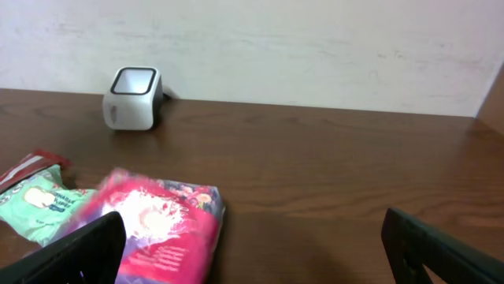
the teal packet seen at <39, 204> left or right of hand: Left.
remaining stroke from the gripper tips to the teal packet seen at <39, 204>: 136 mm.
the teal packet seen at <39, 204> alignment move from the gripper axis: Left 216 mm, then down 96 mm.
